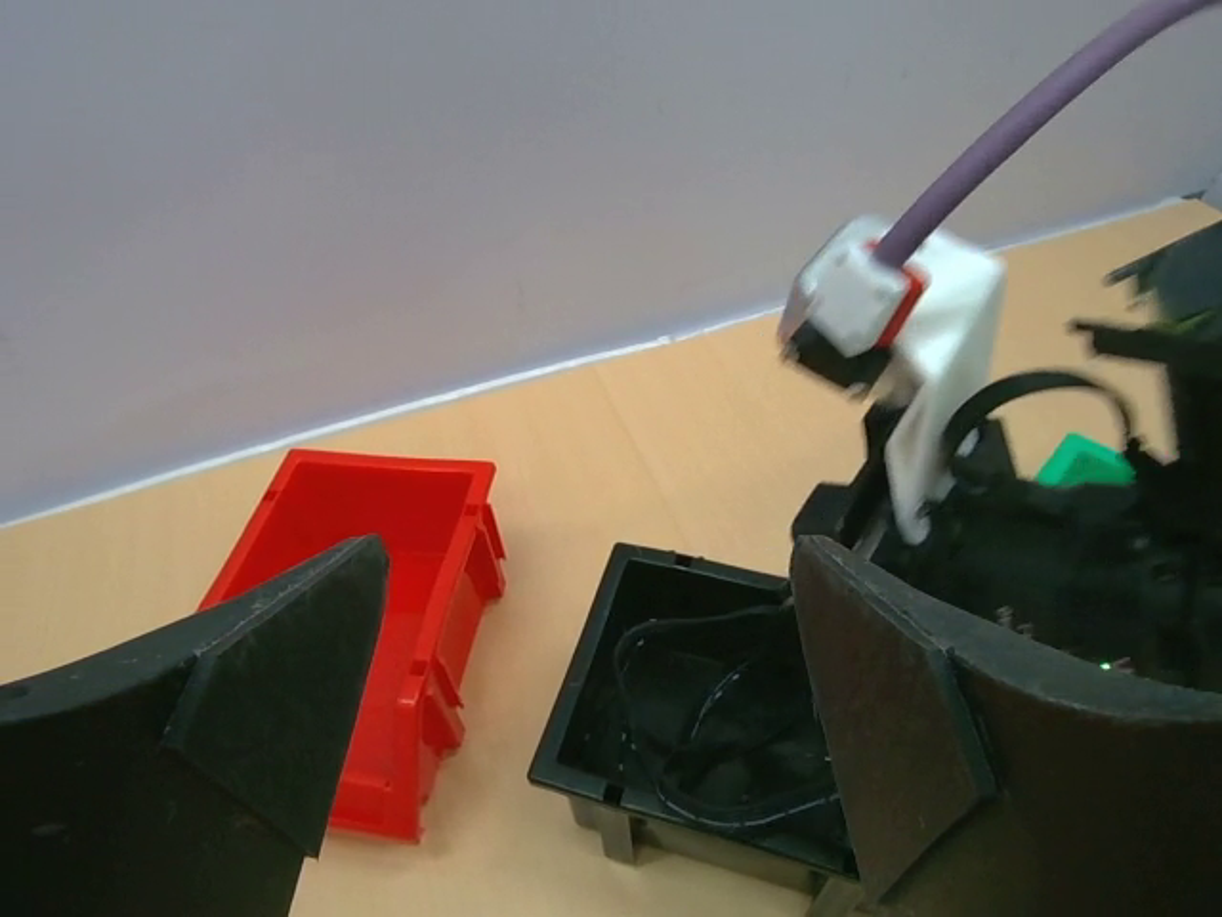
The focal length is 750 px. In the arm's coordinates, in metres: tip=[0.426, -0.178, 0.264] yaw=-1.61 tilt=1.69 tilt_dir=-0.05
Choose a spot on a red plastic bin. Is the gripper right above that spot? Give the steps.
Red plastic bin: pixel (426, 507)
Spot straight below the gripper: (636, 914)
Offset right in the picture ≈ -0.111 m
Offset up in the picture ≈ 0.192 m
Picture right, in the arm's axes = (cos(yaw), sin(yaw)) = (cos(-1.61), sin(-1.61)) = (-0.039, -0.999)
Picture up, in the arm's axes = (-sin(yaw), cos(yaw)) = (0.999, -0.039)
Move = offset right × picture right + offset up × picture up = -0.111 × (-0.039, -0.999) + 0.192 × (0.999, -0.039) = (0.196, 0.103) m
New position = tip + move = (0.426, -0.178) + (0.196, 0.103) = (0.622, -0.075) m
Length of the move = √(0.196² + 0.103²) = 0.221 m
Lined up (within 0.02 m)? 0.221 ≥ 0.02, so no
